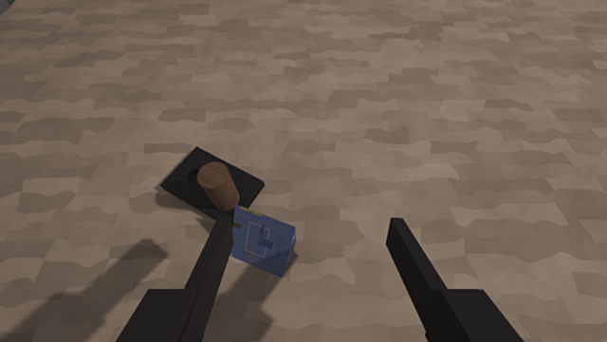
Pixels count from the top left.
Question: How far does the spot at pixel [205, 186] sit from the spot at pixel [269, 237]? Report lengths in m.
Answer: 0.059

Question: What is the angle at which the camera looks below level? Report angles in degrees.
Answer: 59

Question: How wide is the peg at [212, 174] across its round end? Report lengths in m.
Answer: 0.022

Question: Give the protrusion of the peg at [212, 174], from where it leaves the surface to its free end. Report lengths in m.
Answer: 0.042

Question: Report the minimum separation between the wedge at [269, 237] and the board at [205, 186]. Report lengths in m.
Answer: 0.006

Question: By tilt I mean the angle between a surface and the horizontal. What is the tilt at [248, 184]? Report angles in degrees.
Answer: 0

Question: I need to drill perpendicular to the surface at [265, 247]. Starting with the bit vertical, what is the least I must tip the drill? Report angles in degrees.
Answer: 55

